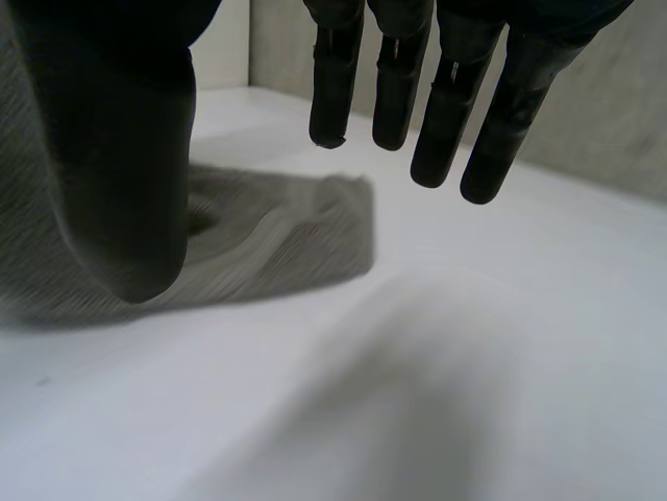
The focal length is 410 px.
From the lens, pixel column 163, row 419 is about 19.1 centimetres away.
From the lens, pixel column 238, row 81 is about 93.6 centimetres away.
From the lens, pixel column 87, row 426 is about 18.4 centimetres away.
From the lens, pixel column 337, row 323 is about 26.8 centimetres away.
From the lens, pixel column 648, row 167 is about 56.9 centimetres away.
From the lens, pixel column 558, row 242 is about 42.2 centimetres away.
